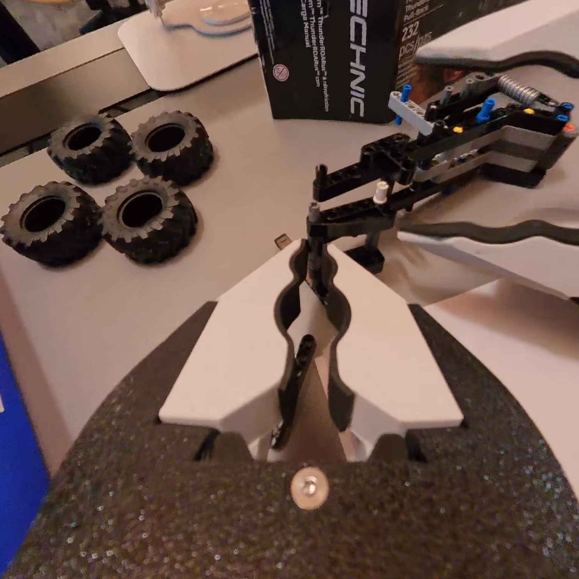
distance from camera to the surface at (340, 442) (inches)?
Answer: Estimated at 5.6 in.
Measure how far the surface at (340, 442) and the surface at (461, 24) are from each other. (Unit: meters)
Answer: They're about 0.263 m apart.
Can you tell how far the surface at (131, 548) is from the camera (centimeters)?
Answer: The depth is 4.7 cm.
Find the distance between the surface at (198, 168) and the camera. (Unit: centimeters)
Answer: It's roughly 22.3 cm from the lens.
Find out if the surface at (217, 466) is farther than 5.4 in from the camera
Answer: No
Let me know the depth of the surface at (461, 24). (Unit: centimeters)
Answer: Estimated at 18.4 cm.
